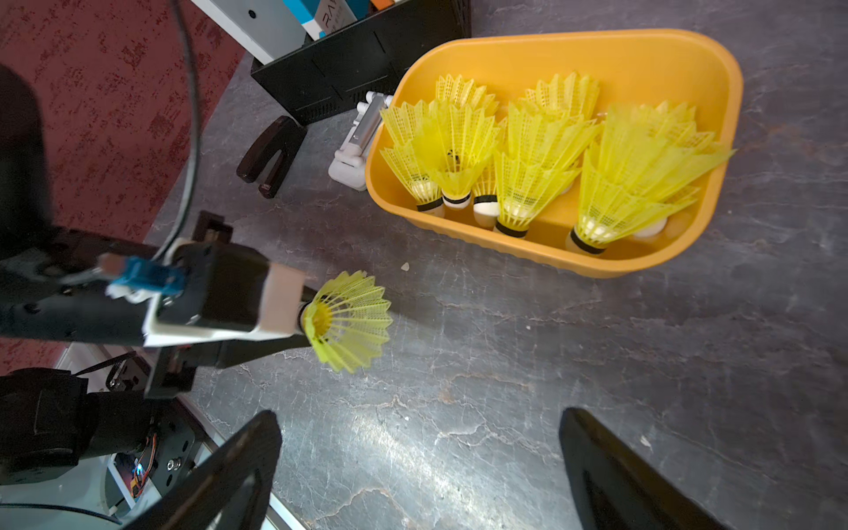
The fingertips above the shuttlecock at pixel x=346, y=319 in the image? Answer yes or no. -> No
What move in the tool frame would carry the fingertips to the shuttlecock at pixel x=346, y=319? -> 5.2 cm to the left; 3.9 cm down; 10.5 cm forward
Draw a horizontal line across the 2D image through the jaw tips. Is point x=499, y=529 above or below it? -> Below
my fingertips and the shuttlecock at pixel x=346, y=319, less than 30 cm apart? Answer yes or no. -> Yes
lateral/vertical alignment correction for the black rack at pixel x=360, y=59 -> 6.9 cm to the left; 12.6 cm up
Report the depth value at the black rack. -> 33.9 cm
